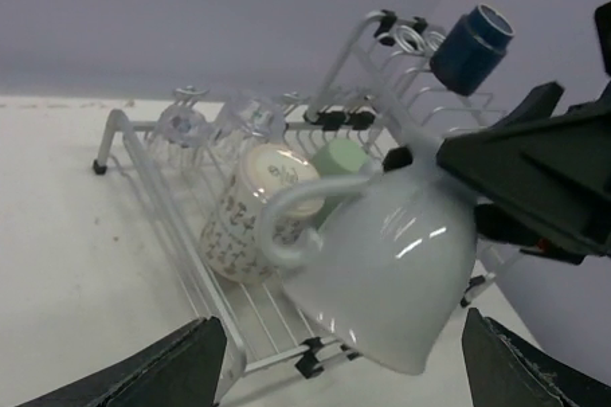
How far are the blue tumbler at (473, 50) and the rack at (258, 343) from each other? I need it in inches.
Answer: Around 15.4in.
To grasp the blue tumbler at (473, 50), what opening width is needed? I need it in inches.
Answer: Around 2.4in.
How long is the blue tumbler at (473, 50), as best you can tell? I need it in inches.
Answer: Around 3.7in.
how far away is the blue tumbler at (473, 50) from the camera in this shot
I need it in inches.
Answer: Around 22.1in.
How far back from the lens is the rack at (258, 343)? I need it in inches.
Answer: Around 22.1in.
